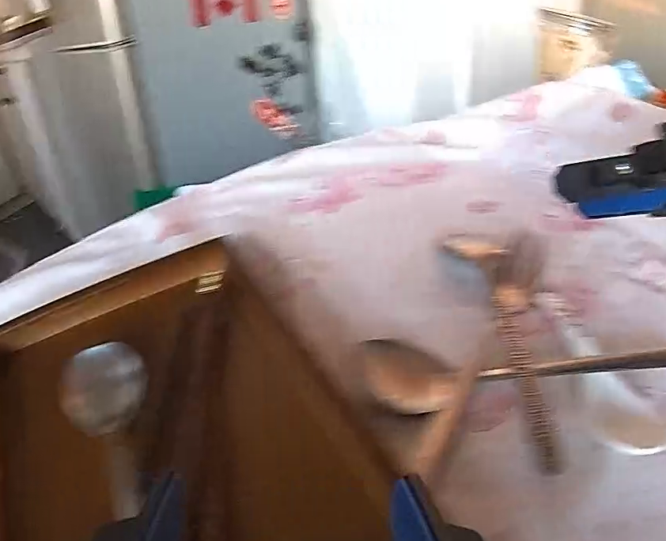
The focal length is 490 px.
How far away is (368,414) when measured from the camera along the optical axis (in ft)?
0.727

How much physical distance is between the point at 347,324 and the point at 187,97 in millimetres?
699

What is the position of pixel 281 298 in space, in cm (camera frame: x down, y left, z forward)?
(1.7, 3.1, 29.2)

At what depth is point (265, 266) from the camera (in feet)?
1.050

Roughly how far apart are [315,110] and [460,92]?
318 millimetres

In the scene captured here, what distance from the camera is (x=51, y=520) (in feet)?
0.547

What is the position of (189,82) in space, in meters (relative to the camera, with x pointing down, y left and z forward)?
(-0.348, 0.247, 0.809)

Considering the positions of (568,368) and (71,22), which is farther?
(71,22)

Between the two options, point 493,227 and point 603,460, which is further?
point 493,227

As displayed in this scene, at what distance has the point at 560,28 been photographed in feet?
1.526

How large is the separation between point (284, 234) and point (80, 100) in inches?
31.88

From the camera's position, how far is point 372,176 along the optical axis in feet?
1.396

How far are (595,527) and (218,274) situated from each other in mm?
246

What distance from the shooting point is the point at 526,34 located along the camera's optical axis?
1069mm

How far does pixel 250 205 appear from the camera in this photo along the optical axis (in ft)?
1.295

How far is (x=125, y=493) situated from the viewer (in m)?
0.180

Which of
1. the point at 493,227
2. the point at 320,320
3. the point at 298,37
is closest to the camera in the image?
the point at 320,320
